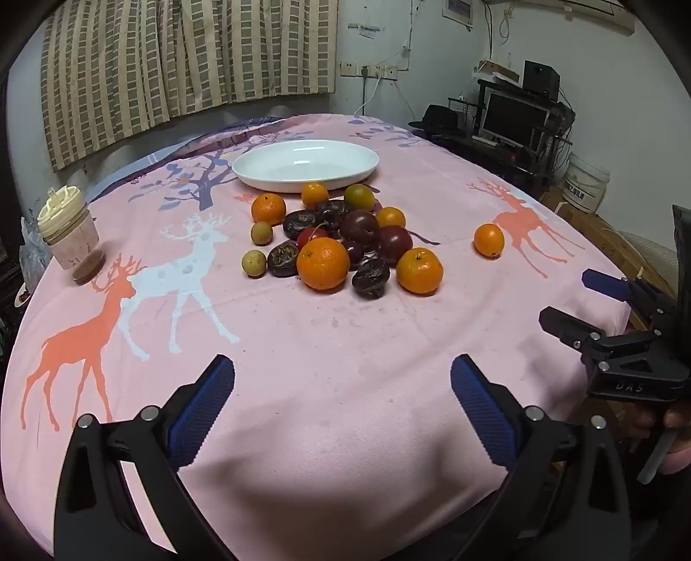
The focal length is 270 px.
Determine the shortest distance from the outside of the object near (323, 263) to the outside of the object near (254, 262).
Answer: about 3.8 cm
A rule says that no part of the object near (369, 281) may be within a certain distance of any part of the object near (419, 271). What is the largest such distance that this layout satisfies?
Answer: about 1.2 cm
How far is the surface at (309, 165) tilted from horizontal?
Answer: about 3°
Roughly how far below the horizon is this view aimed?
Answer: about 43°
